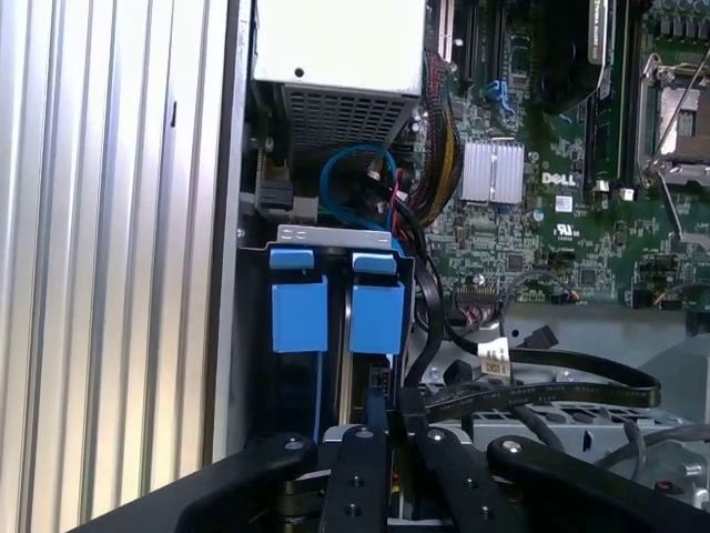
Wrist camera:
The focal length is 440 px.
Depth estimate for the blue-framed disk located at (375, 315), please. I'd say 17.1 cm.
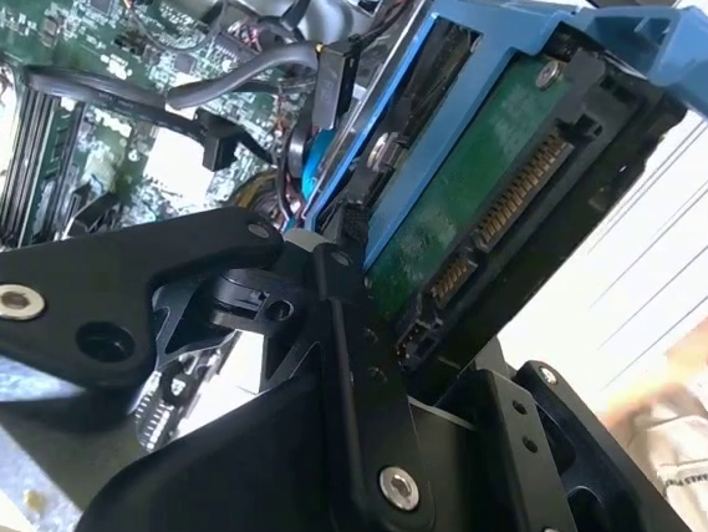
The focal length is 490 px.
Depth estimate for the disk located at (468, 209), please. I'd say 10.2 cm.
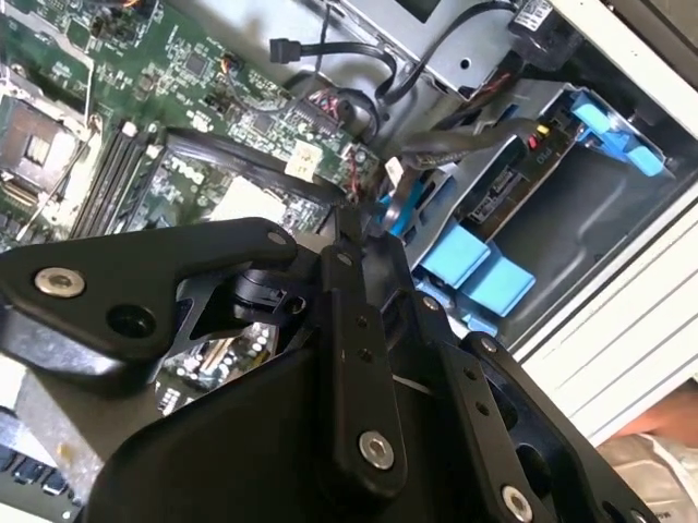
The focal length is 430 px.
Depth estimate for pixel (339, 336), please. I'd say 8.4 cm.
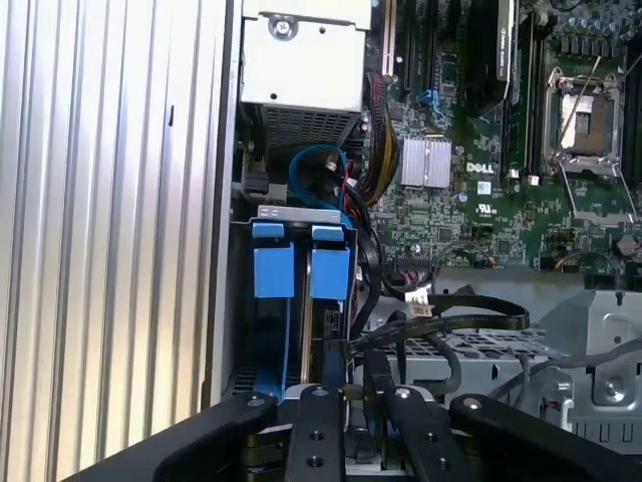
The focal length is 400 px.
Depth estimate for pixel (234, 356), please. I'd say 28.7 cm.
